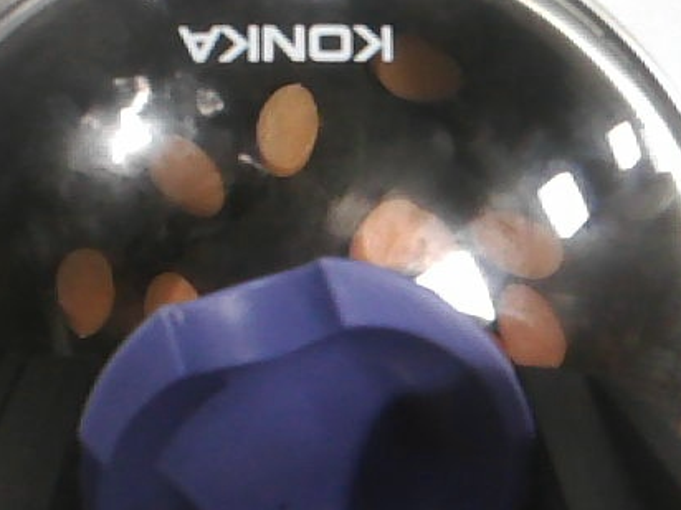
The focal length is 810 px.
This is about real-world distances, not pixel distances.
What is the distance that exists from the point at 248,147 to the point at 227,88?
0.039 feet

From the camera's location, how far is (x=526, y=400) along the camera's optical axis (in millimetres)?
103

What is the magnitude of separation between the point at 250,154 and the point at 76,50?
0.121ft

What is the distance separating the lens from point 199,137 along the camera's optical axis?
0.508 ft

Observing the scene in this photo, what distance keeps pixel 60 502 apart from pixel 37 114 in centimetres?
8.6

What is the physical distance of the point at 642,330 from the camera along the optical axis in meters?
0.16

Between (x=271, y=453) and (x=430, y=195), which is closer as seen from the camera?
(x=271, y=453)

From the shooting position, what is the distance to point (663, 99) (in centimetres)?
15.0

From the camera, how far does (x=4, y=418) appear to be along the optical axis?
0.300ft

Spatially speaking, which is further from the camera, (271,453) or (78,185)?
(78,185)

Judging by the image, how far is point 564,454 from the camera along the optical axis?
0.10 metres

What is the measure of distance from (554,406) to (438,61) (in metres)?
0.08

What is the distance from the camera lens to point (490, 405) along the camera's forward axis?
94 millimetres

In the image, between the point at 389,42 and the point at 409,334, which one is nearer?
the point at 409,334

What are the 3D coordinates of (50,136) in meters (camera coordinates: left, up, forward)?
(0.055, 0.022, 0.150)

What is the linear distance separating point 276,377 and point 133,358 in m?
0.02

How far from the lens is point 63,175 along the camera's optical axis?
153 millimetres

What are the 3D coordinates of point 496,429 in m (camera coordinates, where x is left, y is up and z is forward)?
(-0.018, -0.020, 0.094)

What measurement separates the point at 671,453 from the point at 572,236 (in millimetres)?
76

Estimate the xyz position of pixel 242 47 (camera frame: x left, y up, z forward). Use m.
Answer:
(0.019, 0.039, 0.152)

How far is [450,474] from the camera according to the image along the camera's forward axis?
9.7 cm
